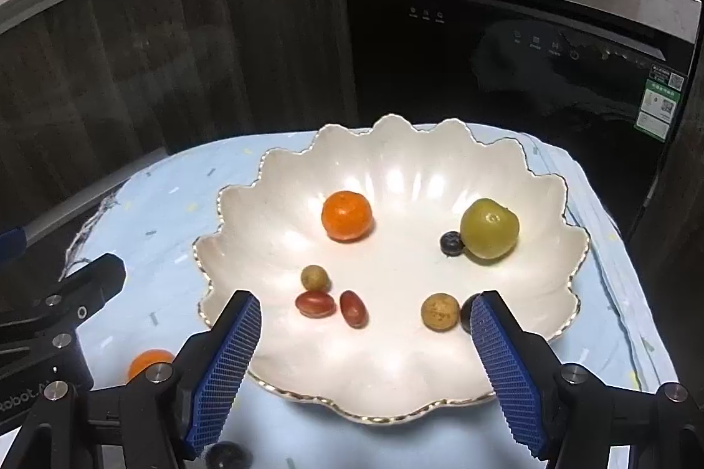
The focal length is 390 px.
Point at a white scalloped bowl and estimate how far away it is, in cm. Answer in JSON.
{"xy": [392, 371], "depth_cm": 24.0}
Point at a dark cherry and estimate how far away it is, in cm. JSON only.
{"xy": [227, 461], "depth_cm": 18.4}
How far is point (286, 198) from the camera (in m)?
0.354
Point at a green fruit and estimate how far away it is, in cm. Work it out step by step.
Pixel: (489, 228)
Opposite edges: (474, 254), (502, 206)
Span in the image = sqrt((502 - 474)^2 + (254 - 206)^2) = 56 px
True span ≈ 4.3 cm
Depth = focal length * true span / span in the image = 390 * 4.3 / 56 = 29.9 cm
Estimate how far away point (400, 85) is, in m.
0.678
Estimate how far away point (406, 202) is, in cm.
36.4
